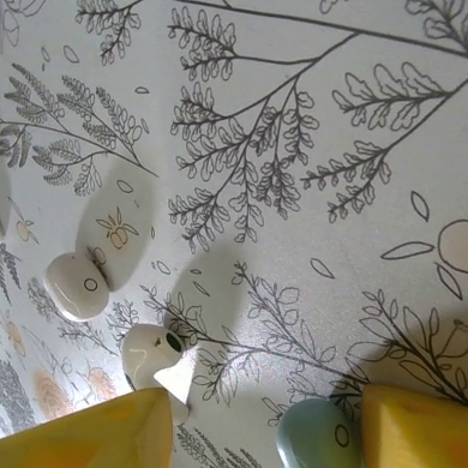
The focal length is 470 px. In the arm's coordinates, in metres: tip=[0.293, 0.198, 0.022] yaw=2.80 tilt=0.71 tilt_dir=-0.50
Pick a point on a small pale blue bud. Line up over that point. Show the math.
Small pale blue bud: at (321, 453)
Spot straight below the gripper: (302, 378)
Error right in the image ≈ 0.012 m
Error up in the image ≈ -0.004 m
Image right, in the arm's axes = (cos(yaw), sin(yaw)) = (cos(2.80), sin(2.80)) = (-0.942, 0.335)
Image up, in the arm's axes = (-sin(yaw), cos(yaw)) = (-0.335, -0.942)
Move = error right * image right + error up * image up = 0.012 * (-0.942, 0.335) + (-0.004) * (-0.335, -0.942) = (-0.010, 0.008) m
New position = tip + move = (0.293, 0.198) + (-0.010, 0.008) = (0.283, 0.206) m
Distance to move = sqrt((-0.010)^2 + 0.008^2) = 0.013 m
Lined up before moving (within 0.02 m)? 0.013 < 0.02, so yes
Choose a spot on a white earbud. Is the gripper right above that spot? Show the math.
White earbud: at (156, 357)
Spot straight below the gripper: (302, 378)
Error right in the image ≈ -0.040 m
Error up in the image ≈ -0.007 m, after correcting for the viewing angle (in raw pixels, the point is above the landing spot)
Image right, in the arm's axes = (cos(yaw), sin(yaw)) = (cos(2.80), sin(2.80)) = (-0.942, 0.335)
Image up, in the arm's axes = (-sin(yaw), cos(yaw)) = (-0.335, -0.942)
Move = error right * image right + error up * image up = -0.040 * (-0.942, 0.335) + (-0.007) * (-0.335, -0.942) = (0.040, -0.007) m
New position = tip + move = (0.293, 0.198) + (0.040, -0.007) = (0.333, 0.191) m
Distance to move = sqrt(0.040^2 + (-0.007)^2) = 0.041 m
Lined up (within 0.02 m)? 0.041 >= 0.02, so no
